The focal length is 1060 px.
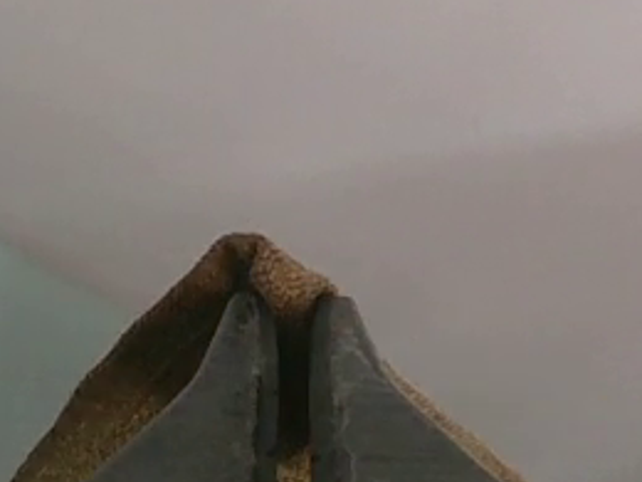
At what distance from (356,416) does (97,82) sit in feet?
2.476

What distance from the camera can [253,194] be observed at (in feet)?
2.935

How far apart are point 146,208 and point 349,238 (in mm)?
177

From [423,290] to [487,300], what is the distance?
0.063m

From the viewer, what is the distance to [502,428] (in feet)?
3.655

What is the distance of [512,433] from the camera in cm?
112.3

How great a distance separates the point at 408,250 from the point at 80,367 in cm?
30.0

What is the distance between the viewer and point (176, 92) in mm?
826

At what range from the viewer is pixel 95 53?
80.0 centimetres

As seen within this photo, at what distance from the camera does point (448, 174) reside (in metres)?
0.895

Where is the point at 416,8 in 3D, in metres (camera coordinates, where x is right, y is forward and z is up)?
(0.071, 0.791, 0.175)

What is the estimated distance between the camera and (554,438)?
113.1 centimetres

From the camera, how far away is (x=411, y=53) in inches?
32.14

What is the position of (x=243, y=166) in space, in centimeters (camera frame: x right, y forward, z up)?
(-6.4, 87.6, 6.2)

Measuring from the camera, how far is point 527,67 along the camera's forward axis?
83.1 centimetres

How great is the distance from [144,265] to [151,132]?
0.141 meters

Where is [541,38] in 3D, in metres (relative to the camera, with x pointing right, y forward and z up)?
(0.171, 0.814, 0.157)
